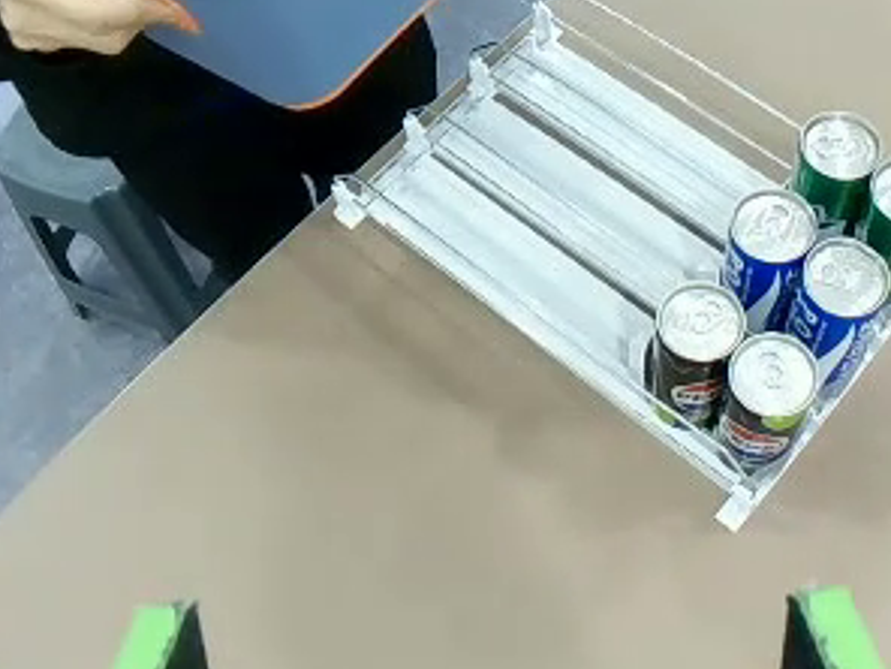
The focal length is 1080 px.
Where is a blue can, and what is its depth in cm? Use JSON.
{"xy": [772, 239], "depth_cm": 61.7}
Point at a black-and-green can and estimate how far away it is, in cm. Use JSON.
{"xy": [838, 164], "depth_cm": 63.8}
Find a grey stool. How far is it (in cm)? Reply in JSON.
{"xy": [67, 197], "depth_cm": 144.1}
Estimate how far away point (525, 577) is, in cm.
67.9
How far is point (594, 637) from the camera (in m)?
0.656
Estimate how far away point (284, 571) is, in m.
0.694
